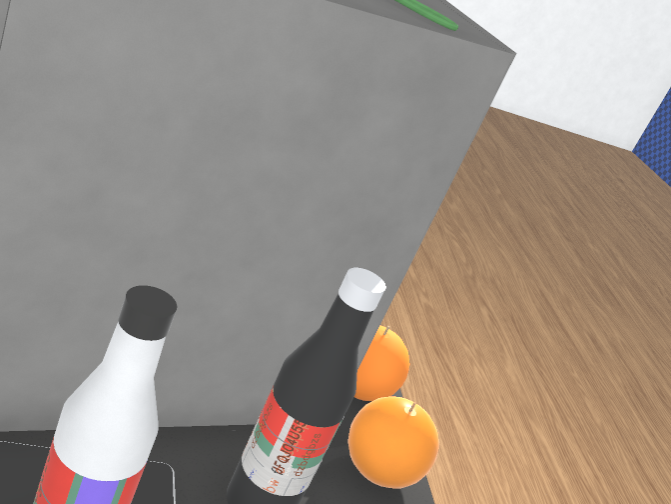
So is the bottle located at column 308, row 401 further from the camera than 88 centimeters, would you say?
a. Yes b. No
b
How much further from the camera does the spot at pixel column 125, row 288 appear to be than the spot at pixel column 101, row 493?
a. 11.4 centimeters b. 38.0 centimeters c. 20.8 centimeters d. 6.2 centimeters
a
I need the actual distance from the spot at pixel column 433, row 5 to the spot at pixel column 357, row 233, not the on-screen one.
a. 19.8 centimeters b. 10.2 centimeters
a
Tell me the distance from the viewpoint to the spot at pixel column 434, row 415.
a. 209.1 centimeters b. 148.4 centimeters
a
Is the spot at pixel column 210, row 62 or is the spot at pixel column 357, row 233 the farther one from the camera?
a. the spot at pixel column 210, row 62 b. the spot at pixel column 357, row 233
b
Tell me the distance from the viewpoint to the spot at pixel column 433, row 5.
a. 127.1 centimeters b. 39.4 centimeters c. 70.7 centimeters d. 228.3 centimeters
c
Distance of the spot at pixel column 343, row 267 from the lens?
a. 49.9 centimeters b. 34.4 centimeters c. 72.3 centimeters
c
